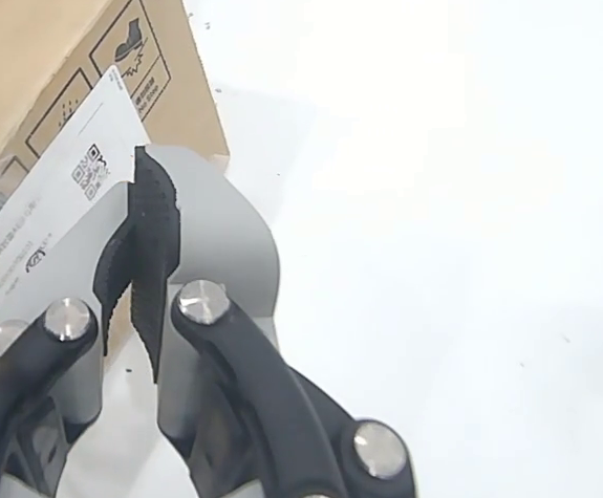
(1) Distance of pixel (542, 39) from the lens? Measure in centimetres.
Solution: about 32.9 centimetres
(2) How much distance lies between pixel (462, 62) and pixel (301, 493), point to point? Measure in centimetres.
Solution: about 31.1 centimetres
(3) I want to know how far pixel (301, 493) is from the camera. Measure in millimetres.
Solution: about 67 millimetres
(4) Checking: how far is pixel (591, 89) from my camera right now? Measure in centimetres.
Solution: about 31.4 centimetres
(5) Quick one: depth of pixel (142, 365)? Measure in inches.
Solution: about 10.4 inches
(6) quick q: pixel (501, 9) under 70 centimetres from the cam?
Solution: yes
